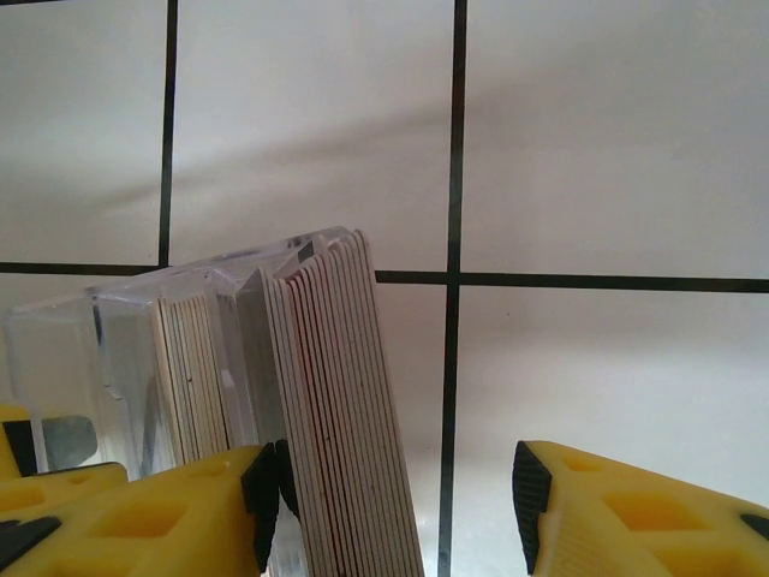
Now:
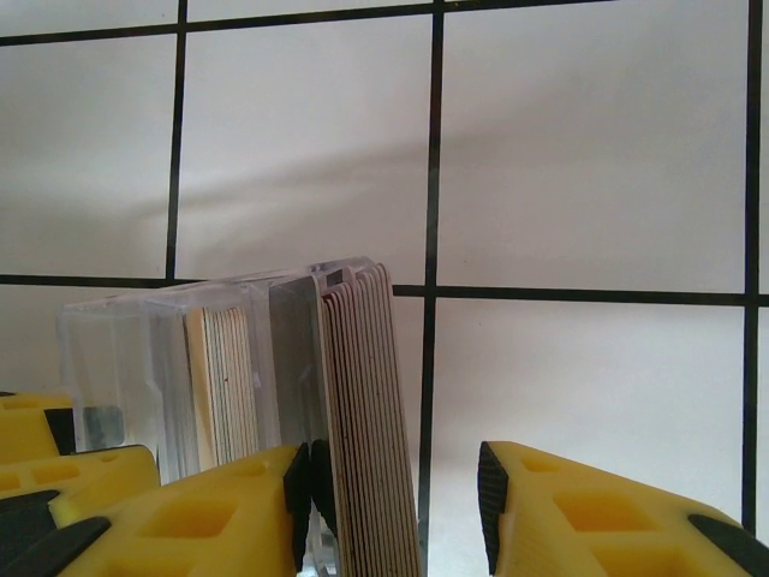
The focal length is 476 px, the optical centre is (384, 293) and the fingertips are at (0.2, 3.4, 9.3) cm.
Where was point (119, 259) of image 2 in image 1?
[108, 244]
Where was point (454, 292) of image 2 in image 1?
[480, 280]
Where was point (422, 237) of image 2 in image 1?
[443, 218]
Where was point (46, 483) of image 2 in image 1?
[7, 511]
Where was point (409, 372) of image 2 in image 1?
[429, 367]
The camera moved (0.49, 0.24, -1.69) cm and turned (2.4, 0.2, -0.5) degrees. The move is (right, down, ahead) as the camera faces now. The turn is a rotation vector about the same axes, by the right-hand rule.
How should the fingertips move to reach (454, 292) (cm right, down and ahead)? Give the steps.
Same point in image 1: (480, 280)
Lens distortion: small
Corrected for the turn = (480, 280) rotated by (-2.4, -0.2, 0.5) degrees = (478, 301)
Disparity in x = 478 - 454 = 24 px
Pixels from centre = 478 - 384 = 94 px
Depth = (focal length * move right - pixels from centre * move ahead) / disparity = (476 * 0.49 - 94 * (-1.69)) / 24 = (233.24 - (-158.86)) / 24 = 392.1 / 24 = 16.3 cm
Right of the camera = (x - centre x) * depth / focal length = (454 - 384) * 16.3 / 476 = 2.4 cm
Down from the camera = (y - centre y) * depth / focal length = (292 - 293) * 16.3 / 476 = 0.0 cm
Offset = (right, down, depth) - fingertips = (2.4, 0.0, 16.3) - (0.2, 3.4, 9.3) = (2.2, -3.4, 7.0) cm
Would the fingertips close on that exact spot? no
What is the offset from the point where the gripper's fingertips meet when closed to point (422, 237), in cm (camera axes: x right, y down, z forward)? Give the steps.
Same point in image 1: (443, 218)
Lens distortion: small
Corrected for the turn = (443, 218) rotated by (-2.4, -0.2, 0.5) degrees = (442, 239)
Disparity in x = 442 - 422 = 20 px
Pixels from centre = 442 - 384 = 58 px
Depth = (focal length * move right - pixels from centre * move ahead) / disparity = (476 * 0.49 - 58 * (-1.69)) / 20 = (233.24 - (-98.02)) / 20 = 331.26 / 20 = 16.6 cm
Right of the camera = (x - centre x) * depth / focal length = (422 - 384) * 16.6 / 476 = 1.3 cm
Down from the camera = (y - centre y) * depth / focal length = (237 - 293) * 16.6 / 476 = -2.0 cm
Offset = (right, down, depth) - fingertips = (1.3, -2.0, 16.6) - (0.2, 3.4, 9.3) = (1.1, -5.4, 7.3) cm
Would the fingertips close on that exact spot? no
